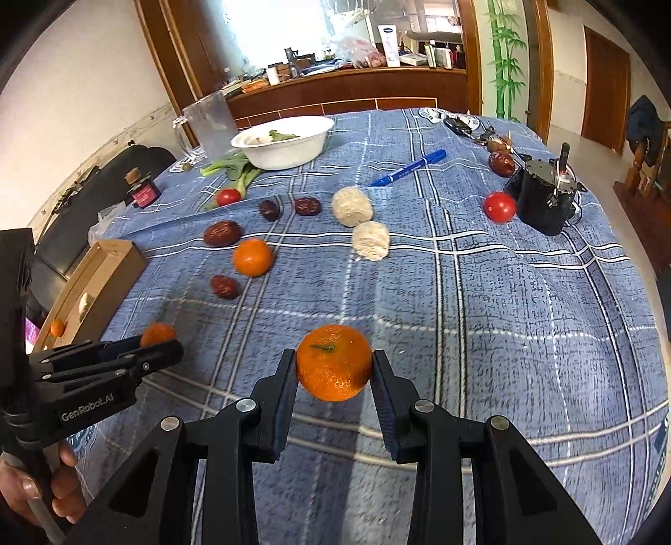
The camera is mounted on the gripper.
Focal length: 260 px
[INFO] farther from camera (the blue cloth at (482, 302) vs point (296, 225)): point (296, 225)
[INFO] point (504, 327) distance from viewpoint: 14.1 cm
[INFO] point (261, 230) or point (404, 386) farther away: point (261, 230)
